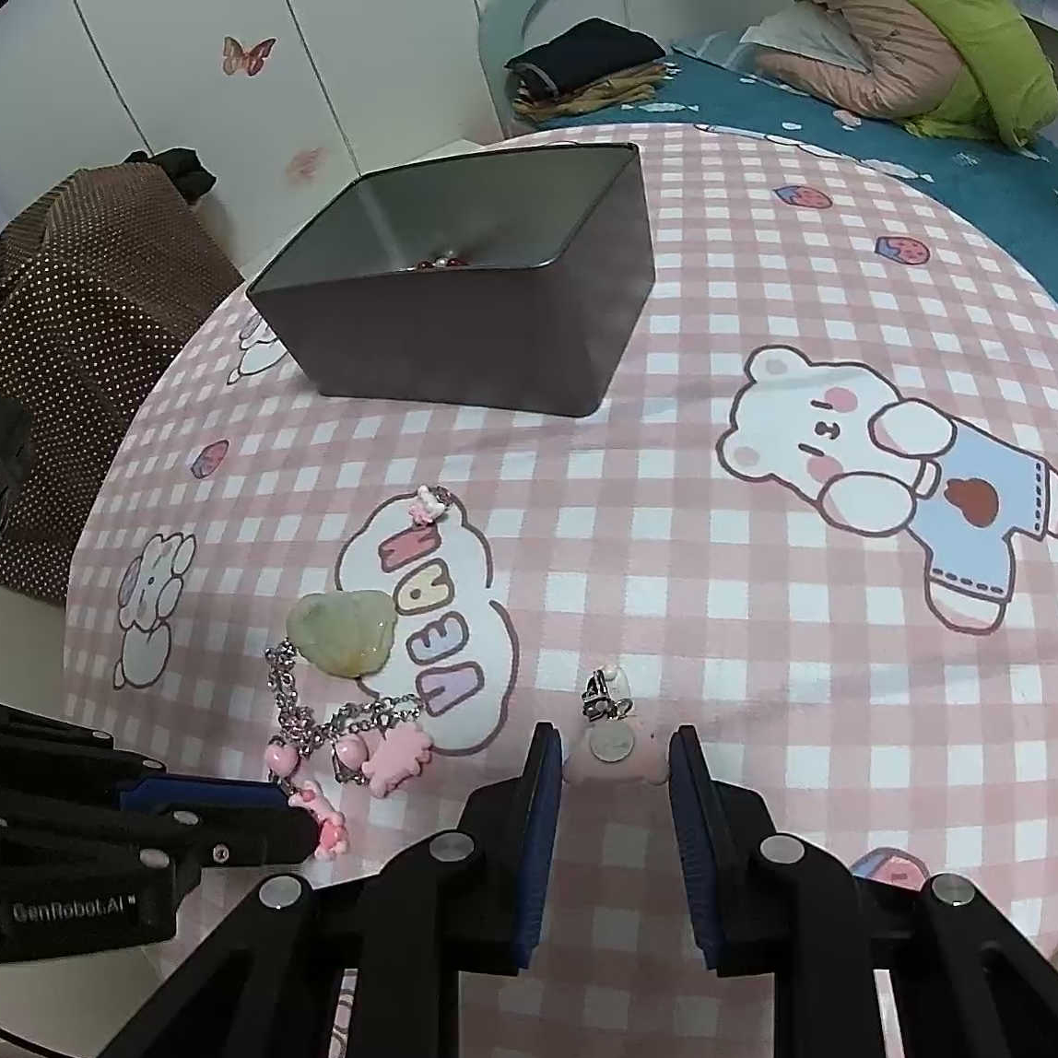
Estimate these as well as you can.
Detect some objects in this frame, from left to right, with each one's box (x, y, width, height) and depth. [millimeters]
gray metal box: [248, 144, 405, 273]; 142 mm
silver charm bracelet: [264, 639, 161, 119]; 168 mm
pale green stone: [286, 590, 110, 88]; 168 mm

